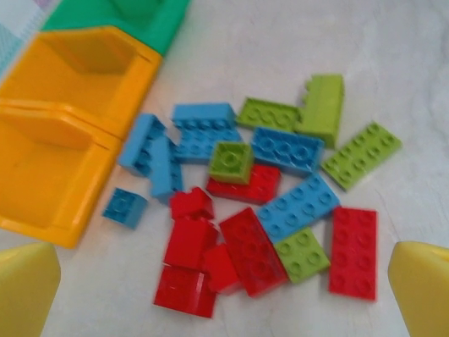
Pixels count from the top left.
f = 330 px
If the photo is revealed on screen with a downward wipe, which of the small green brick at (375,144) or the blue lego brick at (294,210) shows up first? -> the small green brick
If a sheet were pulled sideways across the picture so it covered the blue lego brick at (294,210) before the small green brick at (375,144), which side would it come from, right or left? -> left
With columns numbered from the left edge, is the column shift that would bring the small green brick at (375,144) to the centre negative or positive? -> negative
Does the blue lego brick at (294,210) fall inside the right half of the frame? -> yes
